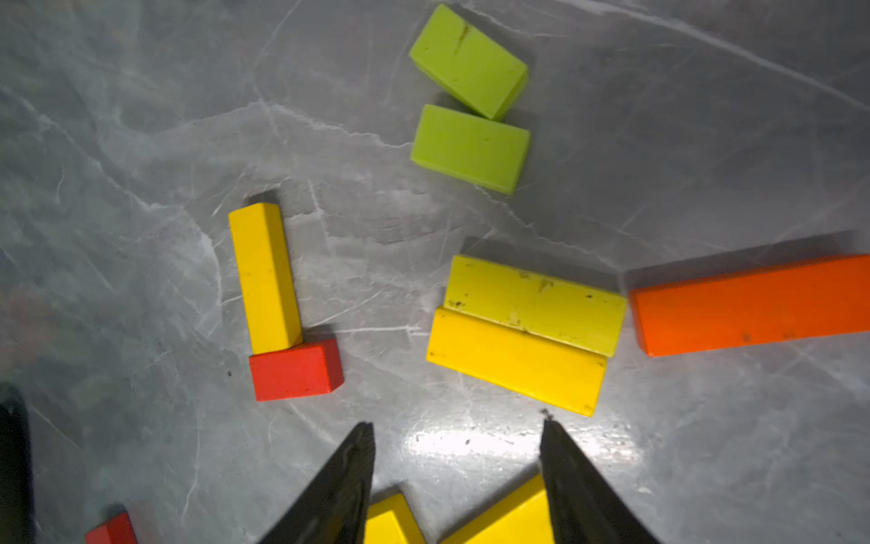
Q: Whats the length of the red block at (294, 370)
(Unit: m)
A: At full length, the red block at (294, 370) measures close to 0.063 m.
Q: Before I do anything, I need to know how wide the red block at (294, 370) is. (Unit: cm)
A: The breadth of the red block at (294, 370) is about 3.0 cm.
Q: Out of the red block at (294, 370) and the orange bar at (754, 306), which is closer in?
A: Between the red block at (294, 370) and the orange bar at (754, 306), the lens is nearest to the orange bar.
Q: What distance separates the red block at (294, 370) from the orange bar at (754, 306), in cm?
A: The direct distance between the red block at (294, 370) and the orange bar at (754, 306) works out to 24.5 cm.
